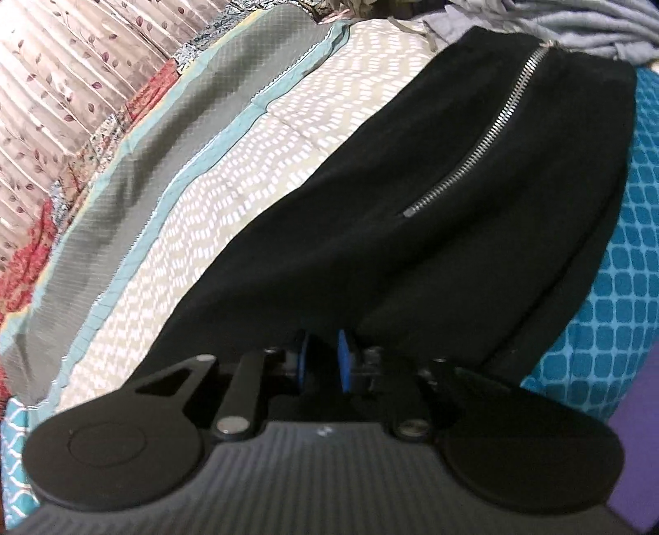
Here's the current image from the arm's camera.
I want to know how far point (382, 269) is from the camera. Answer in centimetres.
13.2 centimetres
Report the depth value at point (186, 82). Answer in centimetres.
43.0 centimetres
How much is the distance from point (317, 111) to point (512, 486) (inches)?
9.3 inches
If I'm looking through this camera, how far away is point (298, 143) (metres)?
0.202 metres
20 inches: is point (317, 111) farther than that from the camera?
no
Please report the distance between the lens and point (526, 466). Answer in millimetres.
38 millimetres
